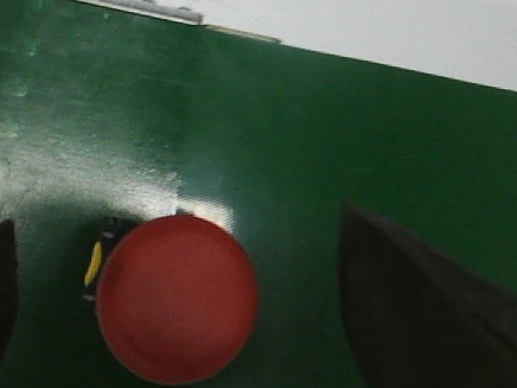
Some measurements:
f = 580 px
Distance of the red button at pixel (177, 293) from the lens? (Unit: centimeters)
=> 14.7 centimeters
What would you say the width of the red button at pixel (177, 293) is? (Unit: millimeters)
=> 40 millimeters
